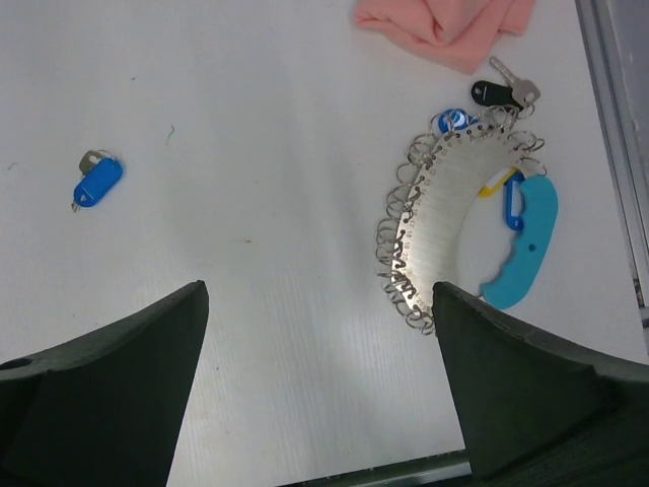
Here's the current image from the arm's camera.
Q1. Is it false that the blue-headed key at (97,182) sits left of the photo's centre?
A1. no

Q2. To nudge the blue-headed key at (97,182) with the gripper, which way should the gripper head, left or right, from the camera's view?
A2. left

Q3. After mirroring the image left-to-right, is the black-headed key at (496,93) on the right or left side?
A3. left

